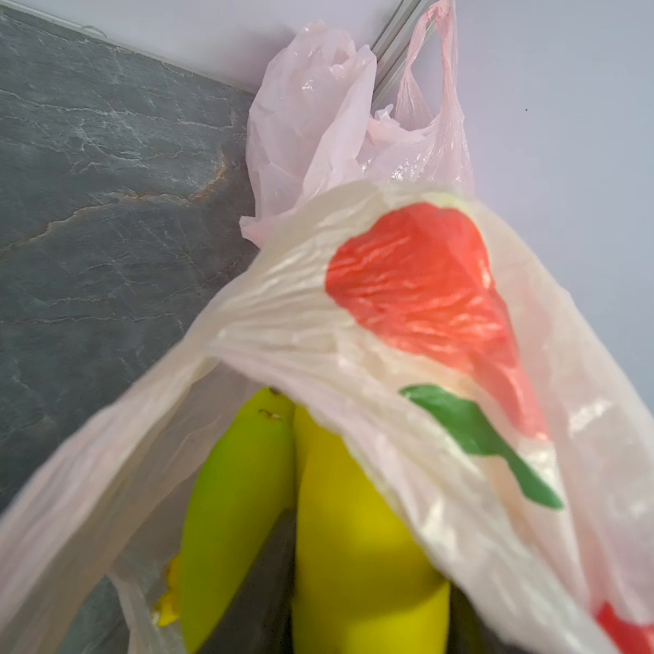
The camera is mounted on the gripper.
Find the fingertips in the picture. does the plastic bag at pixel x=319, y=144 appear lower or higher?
higher
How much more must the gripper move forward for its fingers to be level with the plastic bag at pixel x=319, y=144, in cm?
approximately 23.2 centimeters
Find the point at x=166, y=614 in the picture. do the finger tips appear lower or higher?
higher
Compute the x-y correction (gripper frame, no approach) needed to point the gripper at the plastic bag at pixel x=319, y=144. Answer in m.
left by 0.031 meters and up by 0.076 meters
